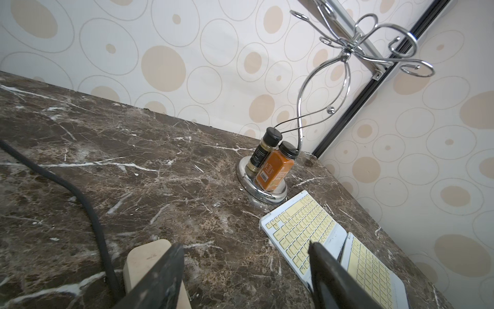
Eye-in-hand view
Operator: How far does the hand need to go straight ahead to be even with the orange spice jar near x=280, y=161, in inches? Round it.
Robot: 10 inches
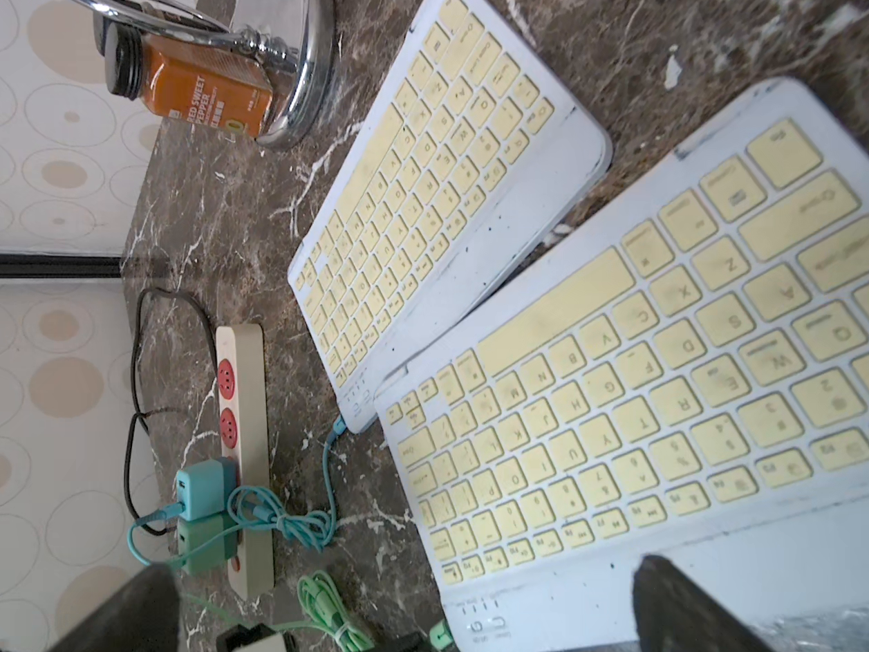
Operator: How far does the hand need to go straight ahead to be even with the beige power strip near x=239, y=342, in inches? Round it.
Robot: 12 inches
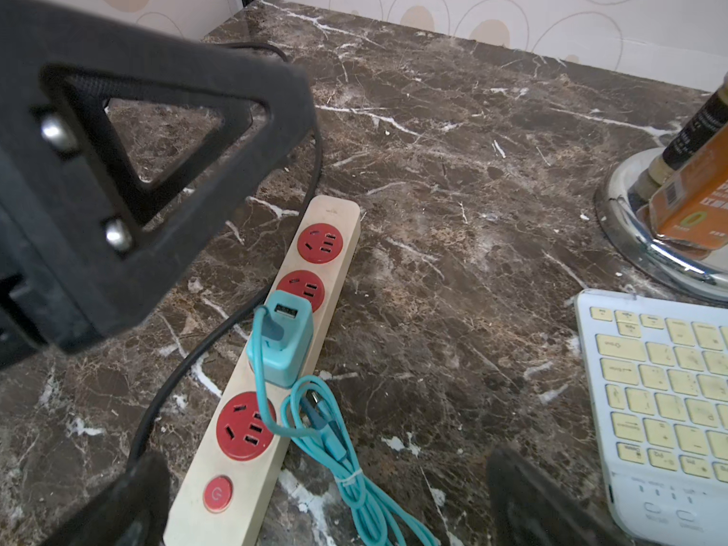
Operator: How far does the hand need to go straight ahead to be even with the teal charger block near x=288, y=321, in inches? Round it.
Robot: 3 inches
